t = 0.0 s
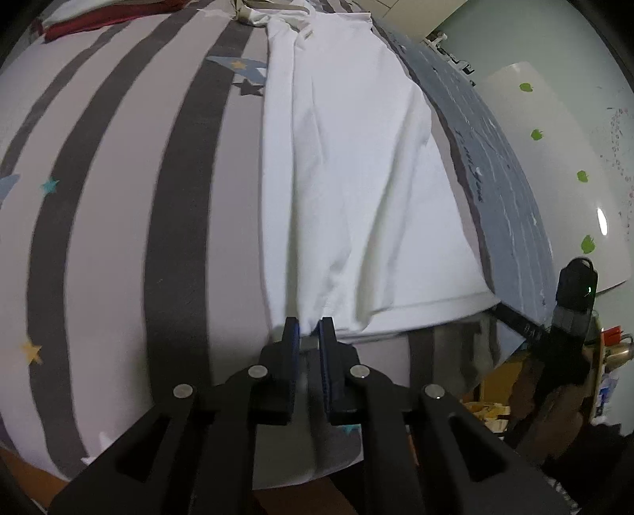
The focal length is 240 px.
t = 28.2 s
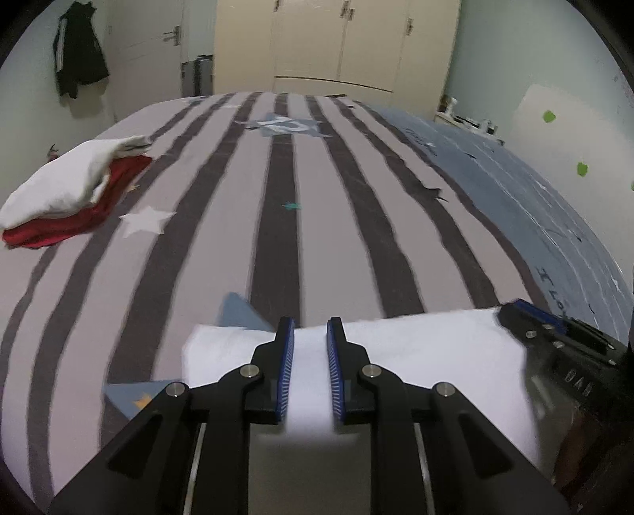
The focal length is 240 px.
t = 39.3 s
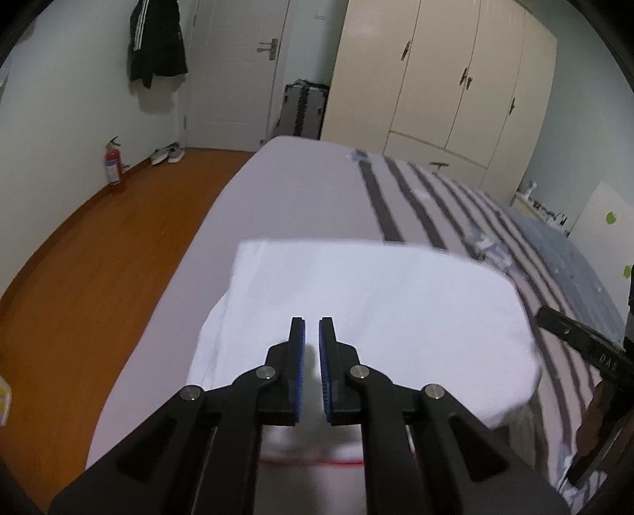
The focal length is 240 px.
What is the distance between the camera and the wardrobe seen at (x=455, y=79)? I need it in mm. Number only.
951

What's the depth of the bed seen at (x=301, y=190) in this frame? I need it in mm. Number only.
475

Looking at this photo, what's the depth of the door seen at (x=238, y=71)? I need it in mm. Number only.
1430

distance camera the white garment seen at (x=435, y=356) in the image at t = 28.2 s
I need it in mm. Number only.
130

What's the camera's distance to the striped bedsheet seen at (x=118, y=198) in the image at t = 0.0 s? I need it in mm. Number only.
128

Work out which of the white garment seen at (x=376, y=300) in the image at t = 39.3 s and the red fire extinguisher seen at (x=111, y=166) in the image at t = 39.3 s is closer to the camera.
white garment

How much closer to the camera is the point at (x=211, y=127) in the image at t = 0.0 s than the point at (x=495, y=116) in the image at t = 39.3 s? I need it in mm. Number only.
864

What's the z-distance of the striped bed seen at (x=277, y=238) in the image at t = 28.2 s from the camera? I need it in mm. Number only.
214

